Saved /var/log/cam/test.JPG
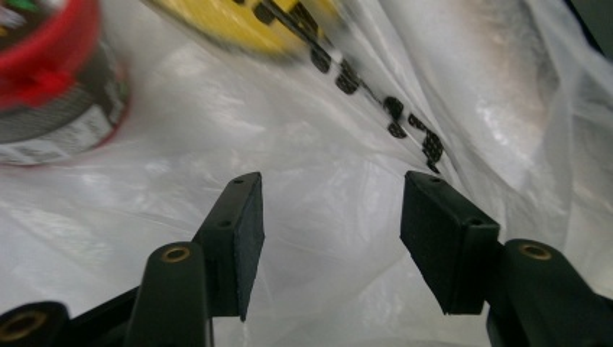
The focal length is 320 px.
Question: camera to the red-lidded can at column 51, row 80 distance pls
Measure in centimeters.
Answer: around 8cm

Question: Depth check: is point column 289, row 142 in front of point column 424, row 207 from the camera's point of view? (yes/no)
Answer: no

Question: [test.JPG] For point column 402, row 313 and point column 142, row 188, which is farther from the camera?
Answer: point column 402, row 313

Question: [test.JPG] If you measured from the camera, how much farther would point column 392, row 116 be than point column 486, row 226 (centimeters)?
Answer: around 13cm

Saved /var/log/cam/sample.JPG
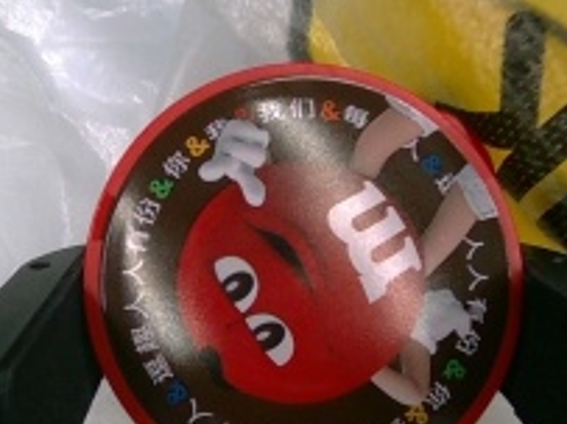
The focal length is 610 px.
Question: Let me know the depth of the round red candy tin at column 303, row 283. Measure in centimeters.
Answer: around 8cm

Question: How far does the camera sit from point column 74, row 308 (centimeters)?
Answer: around 8cm

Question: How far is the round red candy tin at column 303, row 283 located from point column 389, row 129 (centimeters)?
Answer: around 2cm

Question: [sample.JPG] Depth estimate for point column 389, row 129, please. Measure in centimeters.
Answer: around 8cm

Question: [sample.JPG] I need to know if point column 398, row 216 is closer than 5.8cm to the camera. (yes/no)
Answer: no

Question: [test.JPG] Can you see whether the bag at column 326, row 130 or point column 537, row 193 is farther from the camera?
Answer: point column 537, row 193

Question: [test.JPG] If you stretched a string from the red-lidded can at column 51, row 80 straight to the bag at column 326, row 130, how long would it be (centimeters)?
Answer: around 13cm

